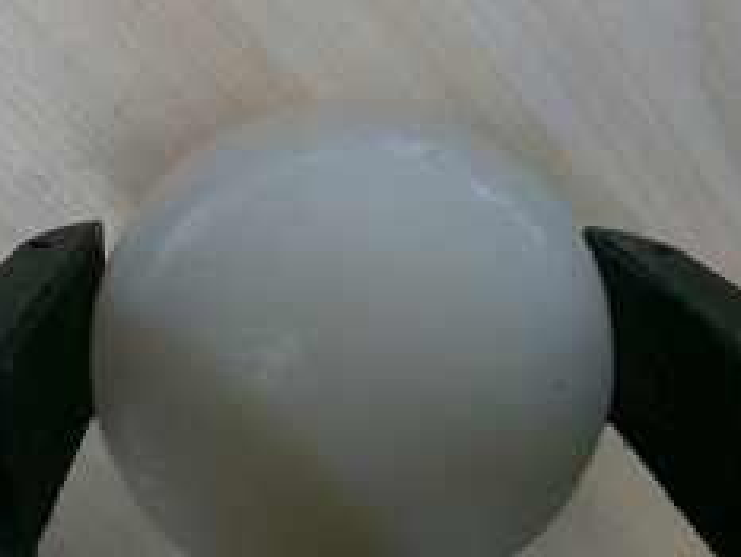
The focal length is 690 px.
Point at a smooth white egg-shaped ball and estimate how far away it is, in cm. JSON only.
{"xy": [351, 338], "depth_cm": 7.3}
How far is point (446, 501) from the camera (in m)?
0.077
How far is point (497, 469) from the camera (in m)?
0.076
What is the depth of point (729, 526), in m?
0.070
